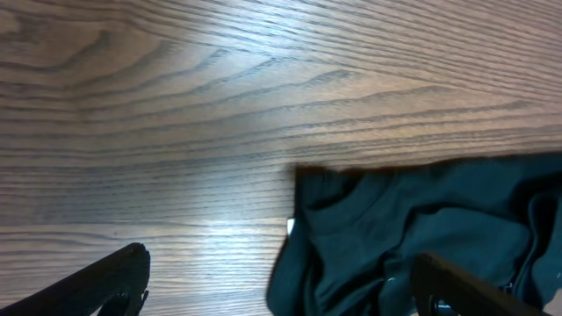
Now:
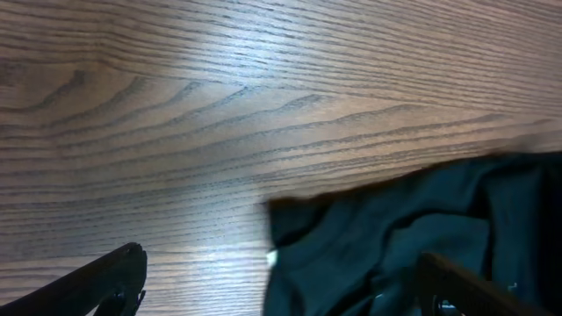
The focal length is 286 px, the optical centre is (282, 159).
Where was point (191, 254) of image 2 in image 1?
[208, 227]
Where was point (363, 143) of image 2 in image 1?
[387, 124]
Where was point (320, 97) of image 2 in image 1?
[348, 73]
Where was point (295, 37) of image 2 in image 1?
[327, 7]
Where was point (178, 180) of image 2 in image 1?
[199, 151]
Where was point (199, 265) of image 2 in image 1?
[215, 239]
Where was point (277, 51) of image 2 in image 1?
[308, 21]
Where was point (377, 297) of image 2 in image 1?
[388, 279]
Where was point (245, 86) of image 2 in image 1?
[273, 57]
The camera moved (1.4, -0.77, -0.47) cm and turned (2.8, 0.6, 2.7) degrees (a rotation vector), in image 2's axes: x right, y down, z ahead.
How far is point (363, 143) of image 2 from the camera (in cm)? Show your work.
In image 1: (387, 124)
Lens distortion: small
Corrected for the turn = (387, 124) rotated by (-2.8, -0.6, -2.7) degrees = (382, 133)
Disparity in x = 382 - 363 = 19 px
Pixels from centre = 382 - 282 = 100 px
Depth = (focal length × move right - pixels from centre × move ahead) / disparity = (286 × 1.4 - 100 × (-0.47)) / 19 = (400.4 - (-47)) / 19 = 447.4 / 19 = 23.5 cm
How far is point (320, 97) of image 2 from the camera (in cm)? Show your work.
In image 1: (348, 73)
Lens distortion: small
Corrected for the turn = (348, 73) rotated by (-2.8, -0.6, -2.7) degrees = (340, 85)
Disparity in x = 340 - 320 = 20 px
Pixels from centre = 340 - 282 = 58 px
Depth = (focal length × move right - pixels from centre × move ahead) / disparity = (286 × 1.4 - 58 × (-0.47)) / 20 = (400.4 - (-27.26)) / 20 = 427.66 / 20 = 21.4 cm
